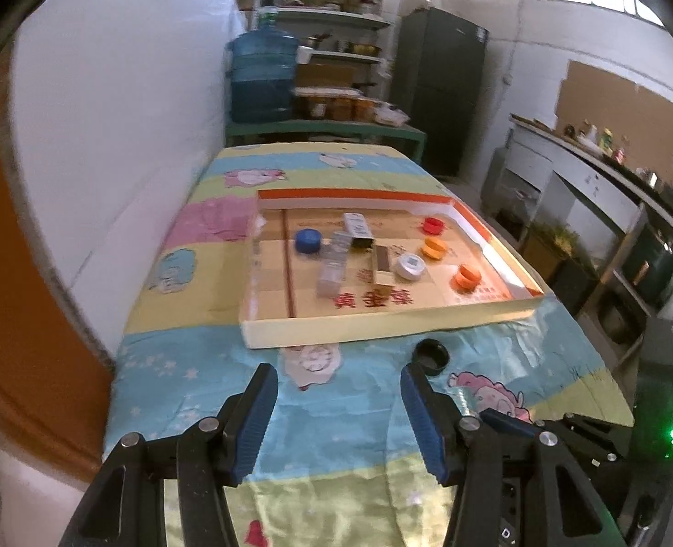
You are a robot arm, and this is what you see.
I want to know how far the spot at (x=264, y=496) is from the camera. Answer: 12.0 centimetres
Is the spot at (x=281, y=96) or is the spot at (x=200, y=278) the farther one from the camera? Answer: The spot at (x=281, y=96)
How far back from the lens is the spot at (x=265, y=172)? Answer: 50.2 centimetres
